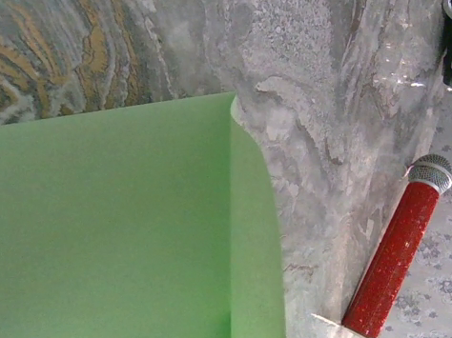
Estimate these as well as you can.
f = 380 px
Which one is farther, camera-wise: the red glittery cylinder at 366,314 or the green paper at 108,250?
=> the red glittery cylinder
